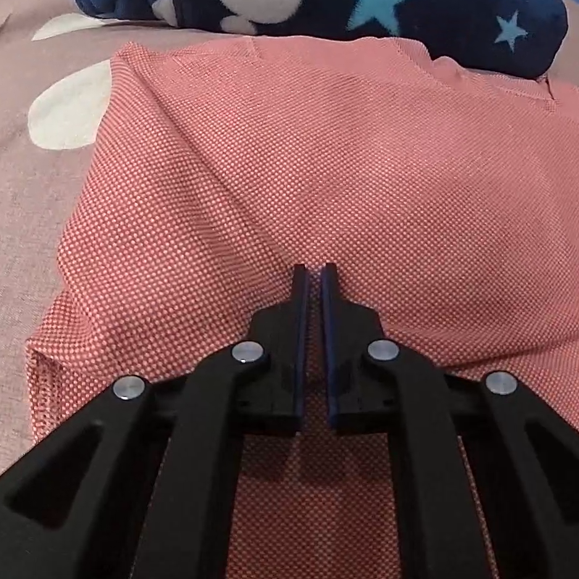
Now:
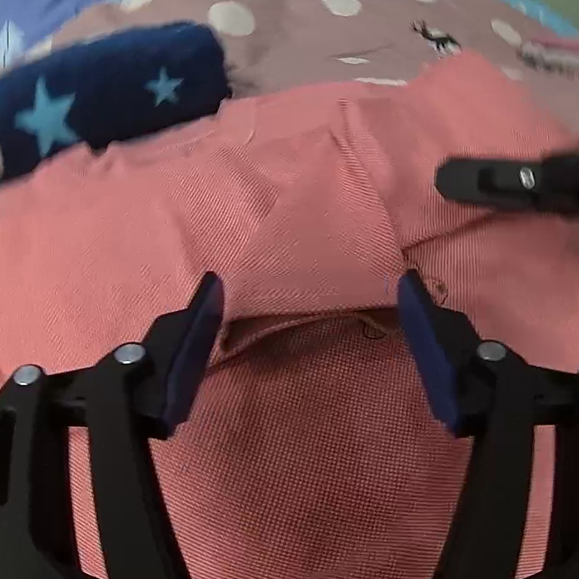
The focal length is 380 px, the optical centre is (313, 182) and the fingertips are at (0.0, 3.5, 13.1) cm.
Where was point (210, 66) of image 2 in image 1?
[554, 35]
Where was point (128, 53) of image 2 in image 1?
out of view
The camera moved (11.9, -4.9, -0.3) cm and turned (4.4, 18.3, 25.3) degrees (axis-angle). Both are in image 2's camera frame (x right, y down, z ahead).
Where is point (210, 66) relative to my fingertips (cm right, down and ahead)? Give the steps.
Match in image 1: (554, 35)
Lens distortion: too large to triangulate
Estimated depth ≈ 27.5 cm
Right of the camera ≈ -8.0 cm
Down from the camera ≈ -8.9 cm
From the fingertips = (right, down, depth) − fingertips = (-8.0, -8.9, 27.5) − (0.0, 3.5, 13.1) = (-8.0, -12.4, 14.4) cm
Between the fingers? no
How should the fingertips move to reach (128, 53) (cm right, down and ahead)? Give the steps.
Match in image 1: out of view, so can't triangulate
Estimated depth ≈ 24.8 cm
Right of the camera ≈ -13.8 cm
Down from the camera ≈ -9.6 cm
From the fingertips = (right, down, depth) − fingertips = (-13.8, -9.6, 24.8) − (0.0, 3.5, 13.1) = (-13.8, -13.1, 11.7) cm
Between the fingers? no
